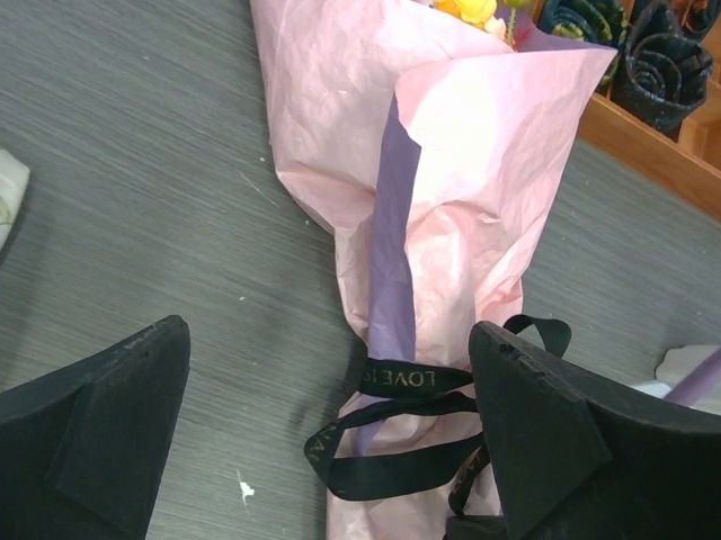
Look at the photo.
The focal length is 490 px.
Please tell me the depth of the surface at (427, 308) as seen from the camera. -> It's about 0.306m away.
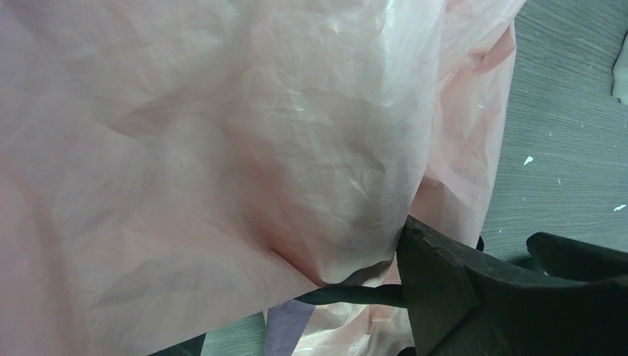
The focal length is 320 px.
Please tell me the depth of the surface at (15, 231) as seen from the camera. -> It's about 0.105m away.
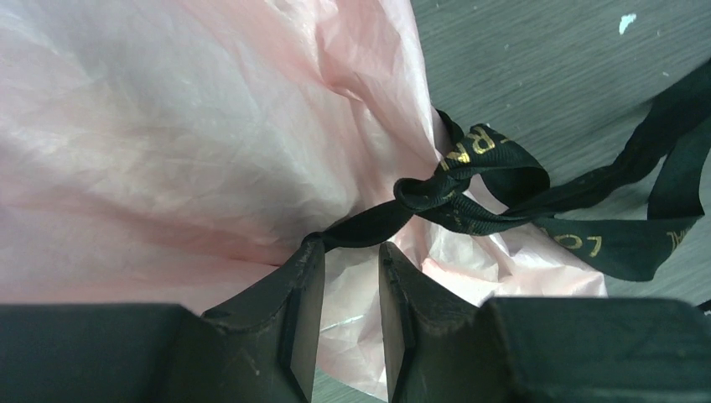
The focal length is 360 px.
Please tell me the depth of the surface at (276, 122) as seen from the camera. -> It's about 0.107m away.
